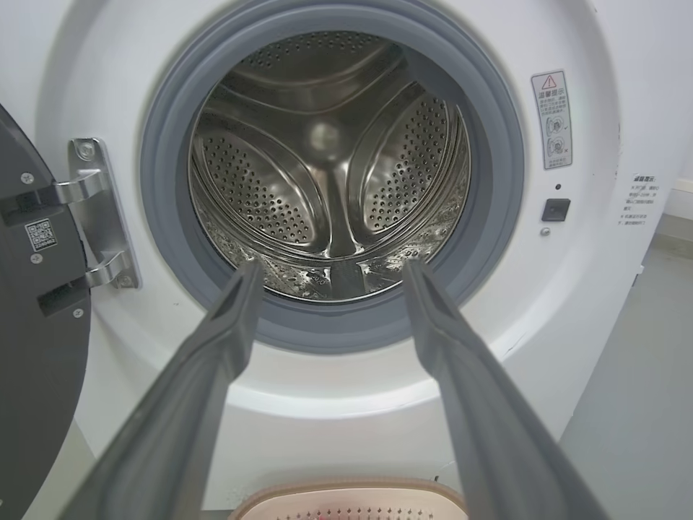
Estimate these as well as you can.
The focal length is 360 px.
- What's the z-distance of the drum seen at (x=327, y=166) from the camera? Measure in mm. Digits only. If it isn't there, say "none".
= 698
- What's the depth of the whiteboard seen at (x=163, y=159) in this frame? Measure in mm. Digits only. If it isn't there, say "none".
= none
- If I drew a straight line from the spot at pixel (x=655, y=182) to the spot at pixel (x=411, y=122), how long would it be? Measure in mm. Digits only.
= 442
